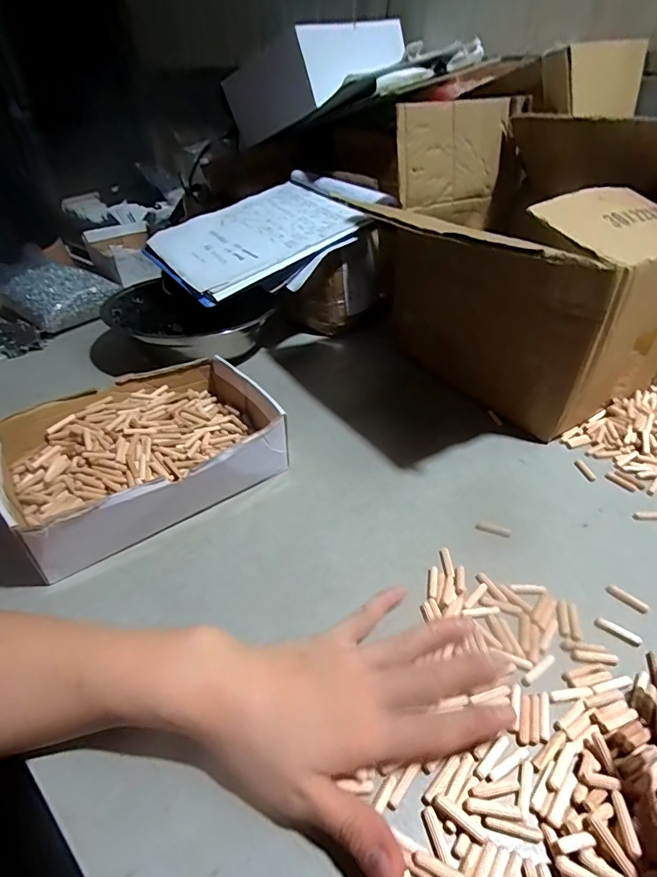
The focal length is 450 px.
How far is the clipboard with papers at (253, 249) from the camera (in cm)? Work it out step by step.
Opposite edges: (175, 282), (385, 193)
Physical size: about 34.4 cm
Apparent size = sqrt((385 - 175)^2 + (282 - 193)^2) = 228 px
Depth = focal length * physical size / apparent size = 450 * 34.4 / 228 = 67.9 cm
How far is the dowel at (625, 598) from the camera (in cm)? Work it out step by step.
Opposite edges: (606, 587), (648, 612)
Physical size: about 3.9 cm
Apparent size = sqrt((648 - 606)^2 + (612 - 587)^2) = 49 px
Depth = focal length * physical size / apparent size = 450 * 3.9 / 49 = 35.8 cm
